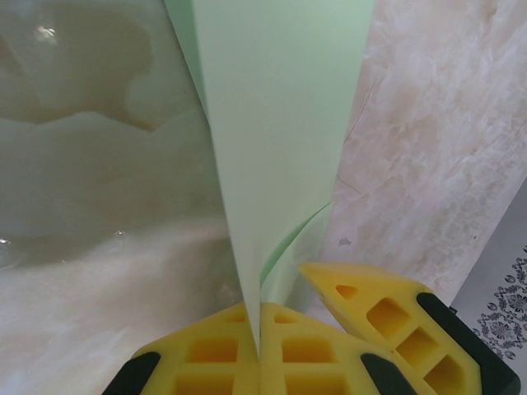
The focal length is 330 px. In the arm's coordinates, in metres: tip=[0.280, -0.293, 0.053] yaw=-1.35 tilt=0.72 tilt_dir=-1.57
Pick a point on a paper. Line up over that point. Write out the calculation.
Paper: pixel (280, 123)
Where the gripper would land: (192, 248)
Offset right in the picture ≈ 0.042 m
Offset up in the picture ≈ 0.037 m
Picture right, in the arm's axes = (cos(yaw), sin(yaw)) = (cos(-1.35), sin(-1.35)) = (0.219, -0.976)
Picture up, in the arm's axes = (-sin(yaw), cos(yaw)) = (0.976, 0.219)
Move = offset right × picture right + offset up × picture up = 0.042 × (0.219, -0.976) + 0.037 × (0.976, 0.219) = (0.045, -0.033) m
Target = tip + move = (0.280, -0.293) + (0.045, -0.033) = (0.325, -0.326) m
Length of the move = √(0.045² + (-0.033)²) = 0.056 m
Lined up already (within 0.02 m)? 0.056 ≥ 0.02, so no
